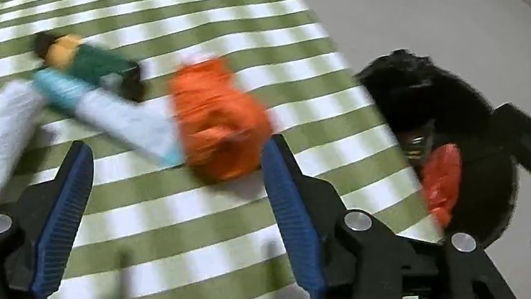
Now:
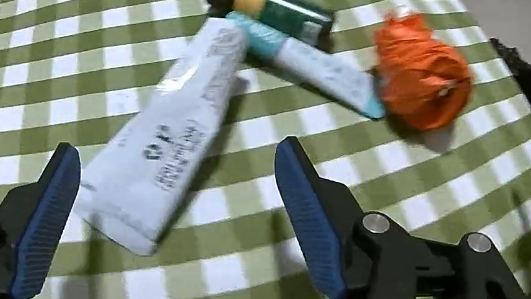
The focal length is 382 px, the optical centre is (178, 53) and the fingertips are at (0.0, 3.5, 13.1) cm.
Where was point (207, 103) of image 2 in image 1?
out of view
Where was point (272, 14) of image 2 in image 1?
[81, 68]
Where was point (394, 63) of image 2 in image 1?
[177, 115]
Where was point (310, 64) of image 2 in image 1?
[108, 115]
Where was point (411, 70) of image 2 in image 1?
[188, 122]
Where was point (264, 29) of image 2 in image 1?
[70, 83]
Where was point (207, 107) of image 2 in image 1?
out of view
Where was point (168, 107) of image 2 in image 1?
out of view
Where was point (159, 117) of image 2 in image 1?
out of view
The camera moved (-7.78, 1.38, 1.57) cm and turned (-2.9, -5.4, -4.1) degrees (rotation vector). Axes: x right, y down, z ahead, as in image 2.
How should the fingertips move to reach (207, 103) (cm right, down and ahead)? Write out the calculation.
Match in image 1: out of view, so can't triangulate
Depth by eye ~ 13.9 cm
Right of the camera = (x - centre x) * depth / focal length = (207 - 178) * 13.9 / 382 = 1.1 cm
Down from the camera = (y - centre y) * depth / focal length = (103 - 53) * 13.9 / 382 = 1.8 cm
Offset = (right, down, depth) - fingertips = (1.1, 1.8, 13.9) - (0.0, 3.5, 13.1) = (1.1, -1.7, 0.8) cm
Between the fingers? maybe
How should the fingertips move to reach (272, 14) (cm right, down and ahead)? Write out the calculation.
Match in image 1: (81, 68)
Lens distortion: small
Corrected for the turn = (81, 68) rotated by (2.9, 5.4, 4.1) degrees = (118, 43)
Disparity in x = 118 - 272 = -154 px
Pixels from centre = 118 - 178 = -60 px
Depth = (focal length * move right - pixels from centre * move ahead) / disparity = (382 * (-7.78) - (-60) * 1.57) / (-154) = (-2971.96 - (-94.2)) / (-154) = -2877.76 / (-154) = 18.7 cm
Right of the camera ~ 4.8 cm
Down from the camera ~ -1.9 cm
Offset = (right, down, depth) - fingertips = (4.8, -1.9, 18.7) - (0.0, 3.5, 13.1) = (4.8, -5.4, 5.6) cm
Between the fingers? no
